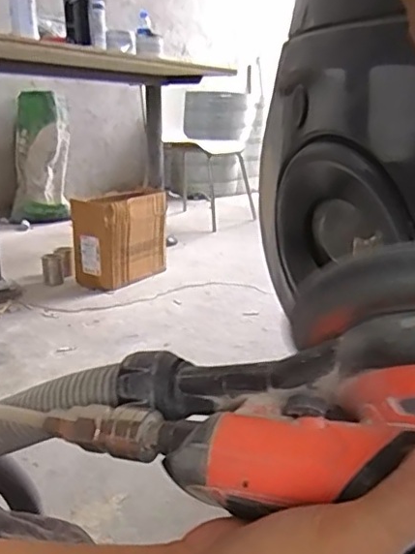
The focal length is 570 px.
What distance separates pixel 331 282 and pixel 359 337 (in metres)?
0.027

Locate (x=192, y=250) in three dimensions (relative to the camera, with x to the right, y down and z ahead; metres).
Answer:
(-0.060, -0.091, 2.308)

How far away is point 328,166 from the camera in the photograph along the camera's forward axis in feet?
1.353

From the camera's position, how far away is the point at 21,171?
2.681m

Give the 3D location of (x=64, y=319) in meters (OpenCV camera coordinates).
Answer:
(-0.395, 0.127, 1.574)

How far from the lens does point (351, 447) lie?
0.223 meters

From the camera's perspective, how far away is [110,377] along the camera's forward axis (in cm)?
31.0

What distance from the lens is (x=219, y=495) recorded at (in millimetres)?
244

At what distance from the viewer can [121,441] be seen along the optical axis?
27.1 cm

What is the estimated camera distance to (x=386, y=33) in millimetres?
555

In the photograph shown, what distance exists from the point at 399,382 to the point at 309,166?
24.3 cm

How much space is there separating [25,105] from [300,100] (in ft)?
8.031

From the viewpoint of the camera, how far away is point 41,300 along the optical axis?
67.26 inches

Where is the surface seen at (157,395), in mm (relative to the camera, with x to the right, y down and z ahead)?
(-26, 62, 287)

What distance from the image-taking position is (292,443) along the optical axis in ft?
0.774
